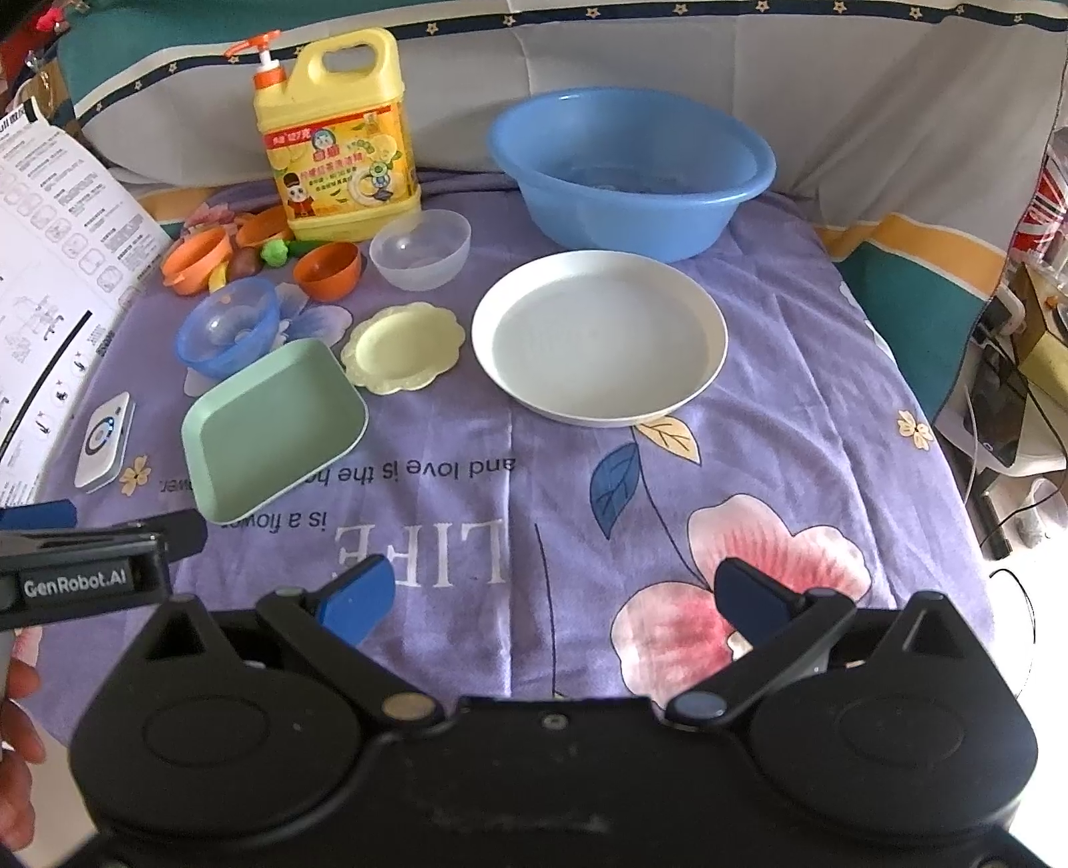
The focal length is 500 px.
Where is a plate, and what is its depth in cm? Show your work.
Location: (595, 338)
Edges: (472, 338), (727, 338)
Apparent span = 727 − 472 = 255 px
Actual span ≈ 18.8 cm
Depth = focal length × actual span / apparent span = 500 × 18.8 / 255 = 36.9 cm
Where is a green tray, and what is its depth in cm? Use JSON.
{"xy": [287, 414], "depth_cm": 33.5}
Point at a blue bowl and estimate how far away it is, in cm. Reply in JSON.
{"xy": [647, 173], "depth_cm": 51.8}
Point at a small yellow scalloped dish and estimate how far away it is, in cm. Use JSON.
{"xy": [398, 350], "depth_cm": 37.0}
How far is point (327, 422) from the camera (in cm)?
32.6
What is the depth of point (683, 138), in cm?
47.3
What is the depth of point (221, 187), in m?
0.496
